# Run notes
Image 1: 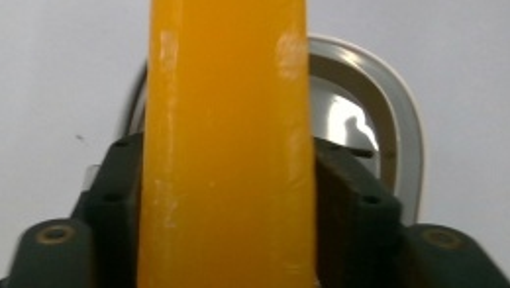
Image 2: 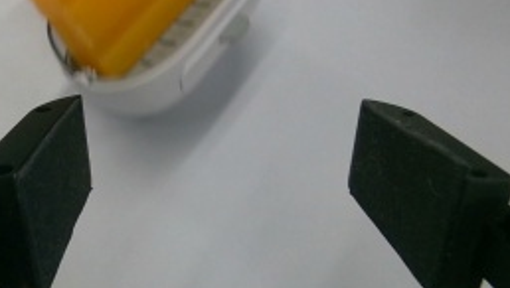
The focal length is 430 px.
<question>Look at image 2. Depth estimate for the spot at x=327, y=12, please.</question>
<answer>about 12.0 inches</answer>
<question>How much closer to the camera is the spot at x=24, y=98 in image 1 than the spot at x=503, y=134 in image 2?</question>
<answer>4.5 inches</answer>
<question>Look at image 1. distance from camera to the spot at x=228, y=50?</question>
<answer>about 3.2 inches</answer>
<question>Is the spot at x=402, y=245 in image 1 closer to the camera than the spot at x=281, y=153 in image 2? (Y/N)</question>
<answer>Y</answer>
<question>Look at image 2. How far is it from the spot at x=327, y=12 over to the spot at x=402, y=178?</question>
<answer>about 9.1 inches</answer>
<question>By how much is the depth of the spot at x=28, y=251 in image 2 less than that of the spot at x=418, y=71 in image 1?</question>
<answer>4.6 inches</answer>
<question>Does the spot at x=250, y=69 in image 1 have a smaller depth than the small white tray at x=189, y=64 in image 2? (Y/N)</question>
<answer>Y</answer>
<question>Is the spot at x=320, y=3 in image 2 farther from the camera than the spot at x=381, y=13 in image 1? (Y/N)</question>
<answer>Y</answer>
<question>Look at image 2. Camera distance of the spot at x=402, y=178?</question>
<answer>about 3.8 inches</answer>
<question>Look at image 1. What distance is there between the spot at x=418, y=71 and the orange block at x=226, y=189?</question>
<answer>about 5.5 inches</answer>
